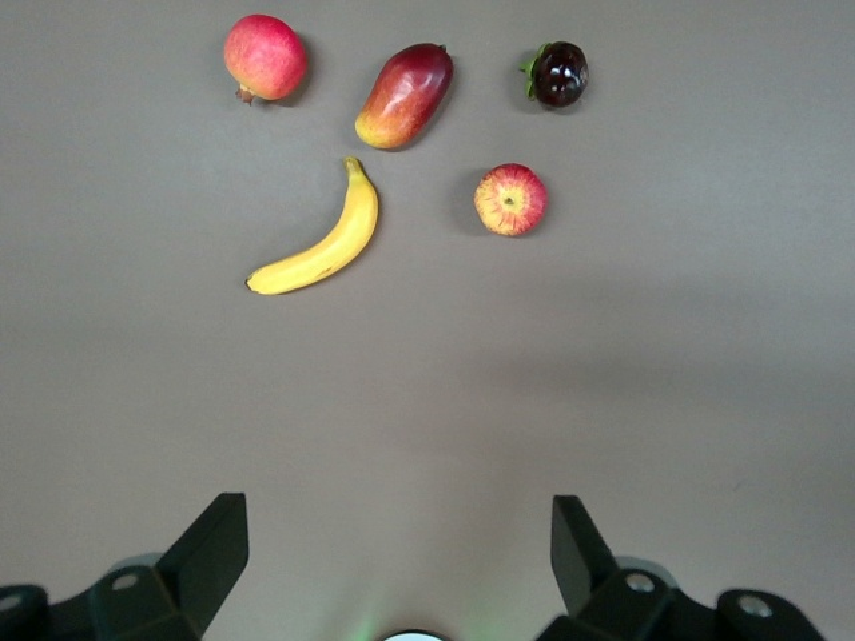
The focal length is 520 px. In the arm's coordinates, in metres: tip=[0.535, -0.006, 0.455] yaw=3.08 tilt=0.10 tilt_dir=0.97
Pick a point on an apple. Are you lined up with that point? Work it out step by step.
Apple: pixel (512, 196)
Spot straight below the gripper: (443, 311)
Gap right in the picture: about 0.074 m
Gap up in the picture: about 0.127 m
Picture right, in the arm's axes = (cos(yaw), sin(yaw)) = (cos(3.08), sin(3.08)) = (-0.998, 0.062)
Picture up, in the arm's axes = (-sin(yaw), cos(yaw)) = (-0.062, -0.998)
Move = gap right * picture right + gap up * picture up = 0.074 * (-0.998, 0.062) + 0.127 * (-0.062, -0.998) = (-0.082, -0.122) m
Target = tip + move = (0.535, -0.006) + (-0.082, -0.122) = (0.453, -0.128) m
Length of the move = sqrt((-0.082)^2 + (-0.122)^2) = 0.147 m
Lined up (within 0.02 m)? 0.147 >= 0.02, so no
